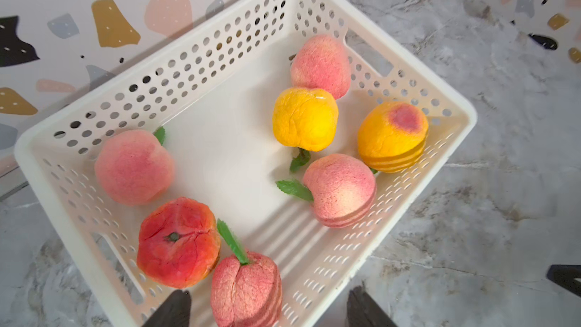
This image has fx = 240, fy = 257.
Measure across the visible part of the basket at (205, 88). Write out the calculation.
Physical size ~ 25.5 cm
Edge pixels: (119, 75), (357, 271)
Size in the image = sqrt((357 - 119)**2 + (271 - 75)**2) = 308 px
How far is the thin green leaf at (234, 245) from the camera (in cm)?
19.9
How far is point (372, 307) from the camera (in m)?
0.080
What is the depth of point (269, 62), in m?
0.331
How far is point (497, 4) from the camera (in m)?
0.437
